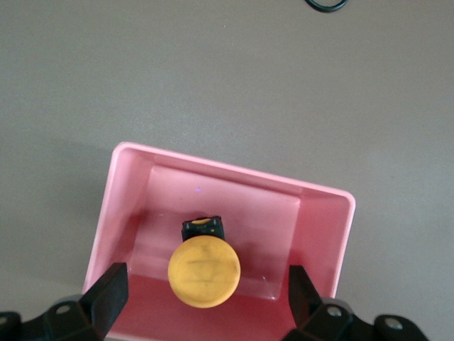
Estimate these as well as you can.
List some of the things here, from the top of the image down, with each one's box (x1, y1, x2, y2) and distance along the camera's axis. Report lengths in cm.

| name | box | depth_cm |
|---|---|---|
| pink plastic bin | [84, 143, 355, 341] | 22.9 |
| black plastic object | [182, 216, 225, 242] | 18.5 |
| yellow round lid | [168, 235, 240, 308] | 14.4 |

